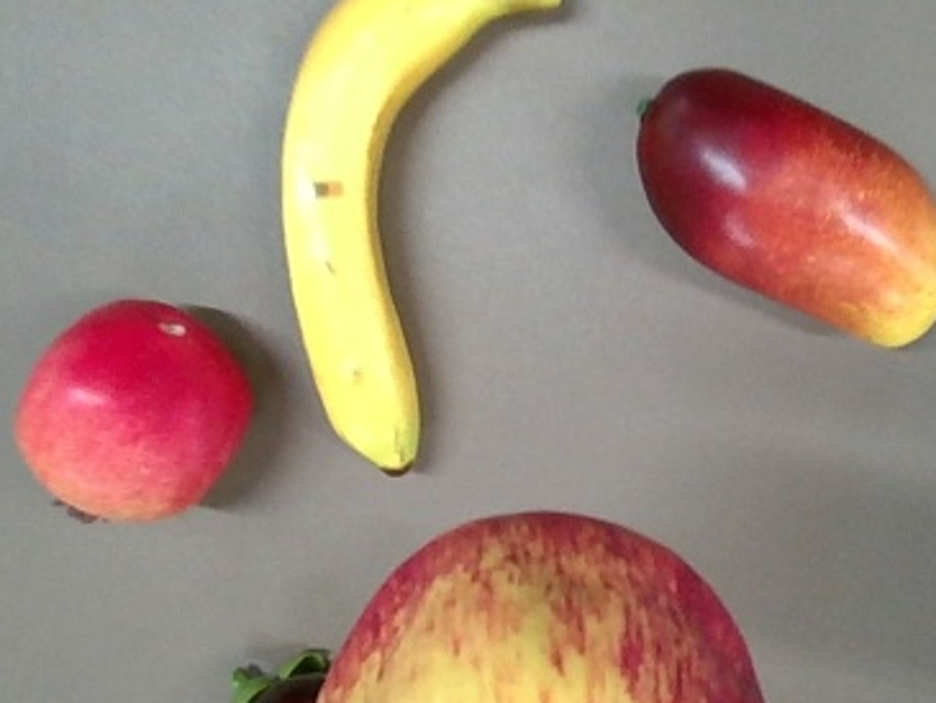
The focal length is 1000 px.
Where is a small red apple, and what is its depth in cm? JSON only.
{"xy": [134, 406], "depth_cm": 33.3}
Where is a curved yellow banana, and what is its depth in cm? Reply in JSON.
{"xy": [414, 11], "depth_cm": 33.7}
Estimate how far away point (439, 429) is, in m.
0.394
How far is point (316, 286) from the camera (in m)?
0.347
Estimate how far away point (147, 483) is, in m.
0.341
